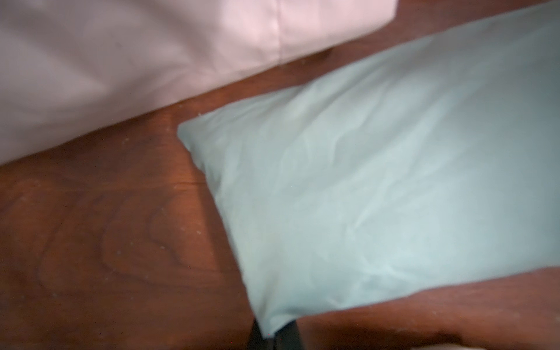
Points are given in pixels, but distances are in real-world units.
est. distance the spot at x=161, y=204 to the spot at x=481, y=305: 16 cm.
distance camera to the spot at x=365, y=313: 10 cm.
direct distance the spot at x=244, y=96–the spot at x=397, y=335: 13 cm.
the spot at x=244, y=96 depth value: 7 cm.
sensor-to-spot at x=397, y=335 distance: 10 cm.
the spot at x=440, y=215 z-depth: 7 cm.
